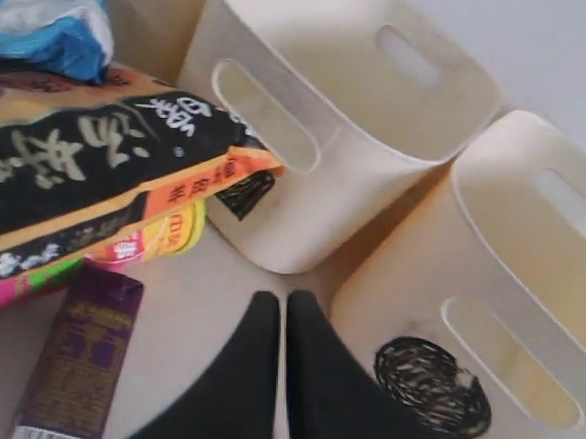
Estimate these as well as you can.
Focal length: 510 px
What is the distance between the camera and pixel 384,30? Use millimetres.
479 mm.

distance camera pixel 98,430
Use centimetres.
Around 20.1 cm.

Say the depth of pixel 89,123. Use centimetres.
19.5 cm from the camera.

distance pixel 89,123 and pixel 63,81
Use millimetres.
46 mm or so.

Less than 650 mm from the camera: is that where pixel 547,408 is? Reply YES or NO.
YES

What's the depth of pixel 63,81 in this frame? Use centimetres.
Roughly 22.5 cm from the viewpoint.

